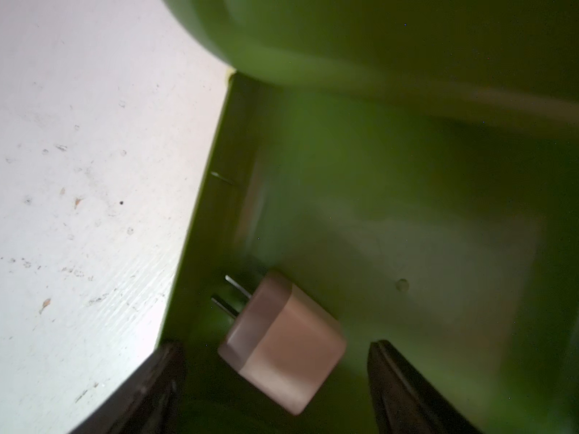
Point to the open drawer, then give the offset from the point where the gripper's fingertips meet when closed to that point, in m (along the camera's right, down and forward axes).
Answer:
(414, 232), offset (0.067, -0.043, 0.034)

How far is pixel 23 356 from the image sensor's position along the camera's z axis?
0.468 ft

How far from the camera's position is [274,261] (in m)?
0.133

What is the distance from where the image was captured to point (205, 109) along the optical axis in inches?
5.56

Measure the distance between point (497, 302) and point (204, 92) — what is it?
7.47 inches

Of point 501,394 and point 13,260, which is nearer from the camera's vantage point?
point 501,394

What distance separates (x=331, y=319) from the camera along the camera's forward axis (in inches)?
4.56

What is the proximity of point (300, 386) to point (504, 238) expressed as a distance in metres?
0.121

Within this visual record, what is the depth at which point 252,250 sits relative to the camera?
0.133 meters

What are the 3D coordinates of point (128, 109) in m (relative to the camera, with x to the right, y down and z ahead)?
(-0.098, -0.061, 0.144)

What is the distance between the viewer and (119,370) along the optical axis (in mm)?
139

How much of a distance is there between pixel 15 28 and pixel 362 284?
0.857ft

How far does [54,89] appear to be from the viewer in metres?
0.147

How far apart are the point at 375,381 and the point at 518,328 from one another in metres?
0.093

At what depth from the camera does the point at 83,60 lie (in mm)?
147

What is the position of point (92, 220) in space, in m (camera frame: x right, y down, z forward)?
(-0.119, 0.002, 0.143)
